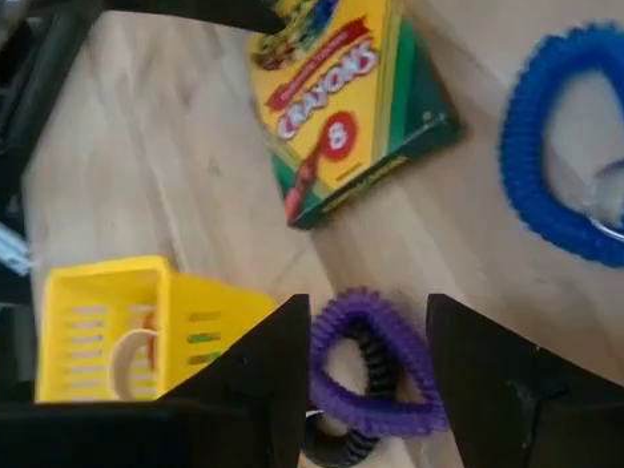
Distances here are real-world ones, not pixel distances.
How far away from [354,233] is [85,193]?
10.72 inches

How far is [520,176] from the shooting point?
11.7cm

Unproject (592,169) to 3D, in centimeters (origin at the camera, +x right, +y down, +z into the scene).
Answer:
(7.3, -1.7, 10.8)

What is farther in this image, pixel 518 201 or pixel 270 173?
pixel 270 173

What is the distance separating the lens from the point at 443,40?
14.2 centimetres

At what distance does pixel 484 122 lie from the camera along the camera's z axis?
0.425 ft

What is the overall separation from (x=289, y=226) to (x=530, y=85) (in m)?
0.105

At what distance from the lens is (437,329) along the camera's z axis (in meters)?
0.094

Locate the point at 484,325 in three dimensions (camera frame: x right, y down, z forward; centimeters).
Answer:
(3.4, 1.8, 8.3)

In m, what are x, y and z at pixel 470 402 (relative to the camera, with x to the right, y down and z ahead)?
(0.030, 0.031, 0.079)

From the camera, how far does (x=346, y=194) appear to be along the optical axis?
6.28 inches

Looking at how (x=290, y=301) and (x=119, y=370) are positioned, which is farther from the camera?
(x=119, y=370)

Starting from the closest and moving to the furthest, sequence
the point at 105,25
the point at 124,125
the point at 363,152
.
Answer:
the point at 363,152
the point at 124,125
the point at 105,25

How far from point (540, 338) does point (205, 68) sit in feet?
0.706

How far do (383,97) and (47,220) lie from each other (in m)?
0.373

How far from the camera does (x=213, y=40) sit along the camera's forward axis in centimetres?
24.1

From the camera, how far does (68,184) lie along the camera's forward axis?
377 millimetres

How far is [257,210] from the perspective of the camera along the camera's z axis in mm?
201

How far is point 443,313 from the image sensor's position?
91 millimetres

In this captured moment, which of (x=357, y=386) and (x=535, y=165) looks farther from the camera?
(x=357, y=386)

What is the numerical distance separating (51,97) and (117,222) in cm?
19.8

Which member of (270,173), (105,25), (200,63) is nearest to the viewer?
(270,173)

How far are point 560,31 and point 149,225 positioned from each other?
234mm
